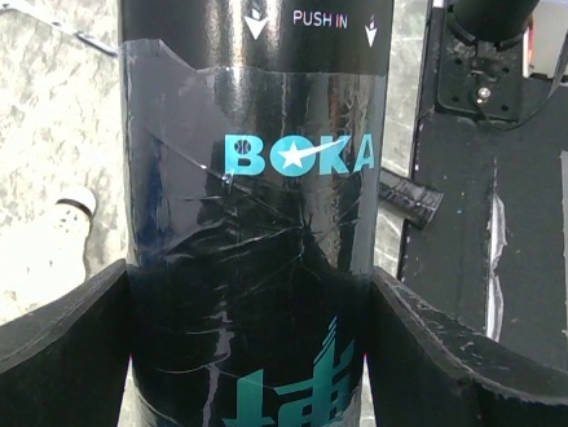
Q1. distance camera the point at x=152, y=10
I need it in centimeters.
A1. 9.6 cm

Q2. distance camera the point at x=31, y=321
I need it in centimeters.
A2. 9.6 cm

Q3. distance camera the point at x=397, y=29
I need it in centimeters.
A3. 46.0 cm

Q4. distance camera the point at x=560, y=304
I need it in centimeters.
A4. 35.4 cm

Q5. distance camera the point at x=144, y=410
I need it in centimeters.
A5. 12.4 cm

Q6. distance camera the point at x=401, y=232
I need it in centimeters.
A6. 37.9 cm

